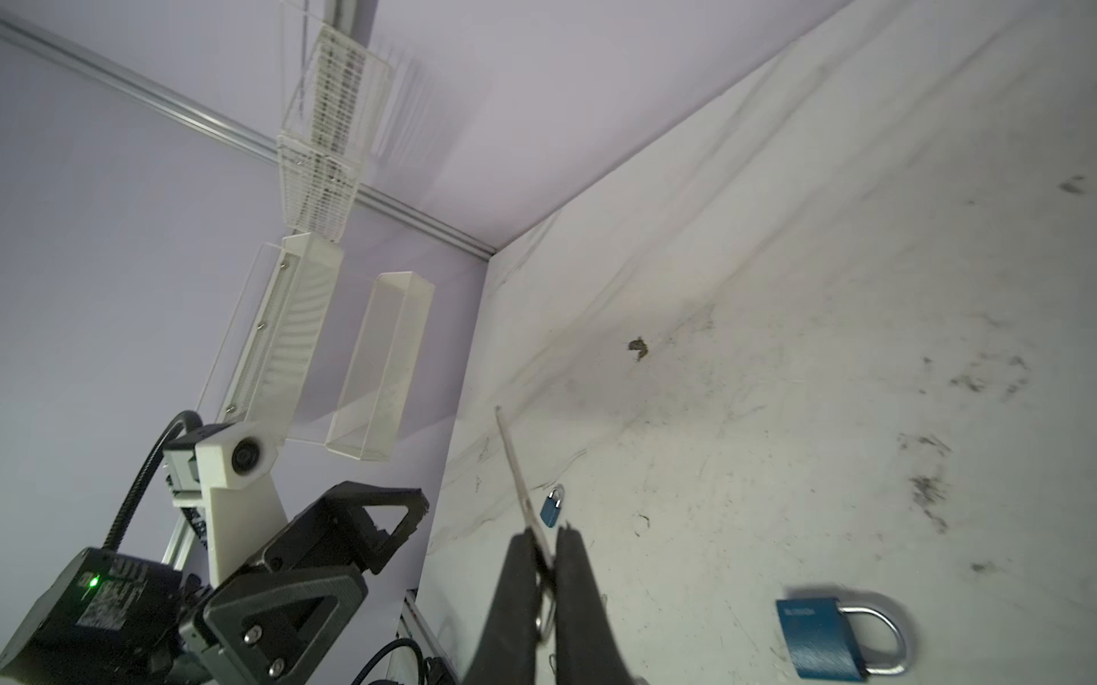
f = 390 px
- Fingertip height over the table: 24.9 cm
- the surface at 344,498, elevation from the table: 25.7 cm
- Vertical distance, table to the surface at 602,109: 6.8 cm
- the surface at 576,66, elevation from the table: 13.1 cm
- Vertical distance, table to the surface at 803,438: 0.0 cm
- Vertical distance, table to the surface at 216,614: 30.9 cm
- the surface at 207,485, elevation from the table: 33.4 cm
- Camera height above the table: 30.9 cm
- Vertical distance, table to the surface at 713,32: 4.8 cm
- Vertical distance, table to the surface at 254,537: 30.3 cm
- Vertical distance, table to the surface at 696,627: 0.0 cm
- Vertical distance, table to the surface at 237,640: 29.6 cm
